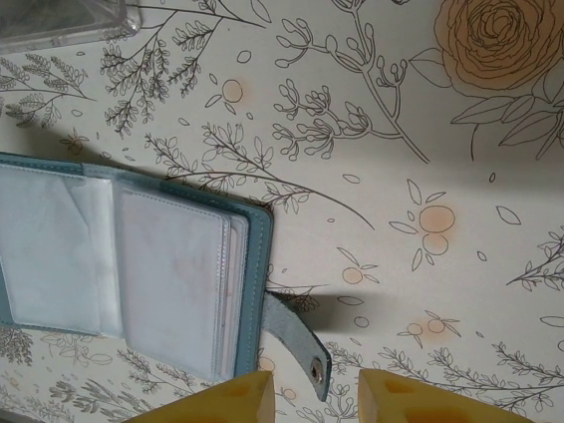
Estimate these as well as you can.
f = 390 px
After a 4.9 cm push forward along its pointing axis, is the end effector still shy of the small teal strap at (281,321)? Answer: Yep.
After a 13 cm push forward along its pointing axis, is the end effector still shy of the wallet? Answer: Nope.
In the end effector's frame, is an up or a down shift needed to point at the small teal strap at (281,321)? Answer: down
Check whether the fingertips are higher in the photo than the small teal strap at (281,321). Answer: Nope.
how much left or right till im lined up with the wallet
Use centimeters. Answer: left: 8.1
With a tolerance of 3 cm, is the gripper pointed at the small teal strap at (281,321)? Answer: Nope.
